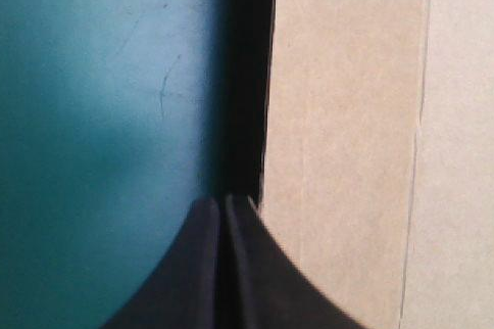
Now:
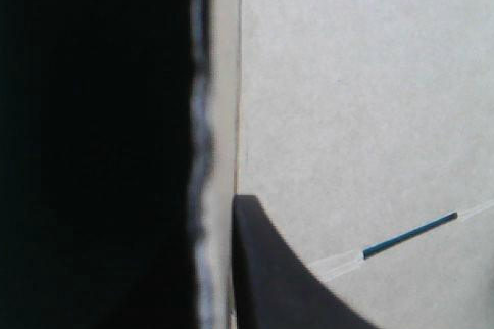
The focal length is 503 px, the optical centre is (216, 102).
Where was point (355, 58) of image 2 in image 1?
[492, 195]
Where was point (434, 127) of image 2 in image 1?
out of view
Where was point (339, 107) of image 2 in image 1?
[479, 227]
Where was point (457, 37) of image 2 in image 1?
out of view
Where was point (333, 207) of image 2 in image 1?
[473, 299]
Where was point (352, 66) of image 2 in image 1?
[489, 200]
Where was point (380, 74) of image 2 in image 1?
out of view
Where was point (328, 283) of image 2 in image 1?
out of view
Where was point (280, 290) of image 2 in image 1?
on the gripper
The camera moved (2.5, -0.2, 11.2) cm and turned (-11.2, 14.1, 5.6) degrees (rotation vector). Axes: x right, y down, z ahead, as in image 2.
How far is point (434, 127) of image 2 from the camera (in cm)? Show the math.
Same point in image 1: out of view, so can't triangulate
Depth by eye: about 20.0 cm
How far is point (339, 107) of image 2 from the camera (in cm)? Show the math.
Same point in image 1: (479, 227)
Lens distortion: small
With the camera's turn undone = (479, 227) rotated by (11.2, -14.1, -5.6) degrees = (338, 102)
Parallax in y = 102 - 107 = -5 px, too small to triangulate
Depth by eye: about 16.8 cm
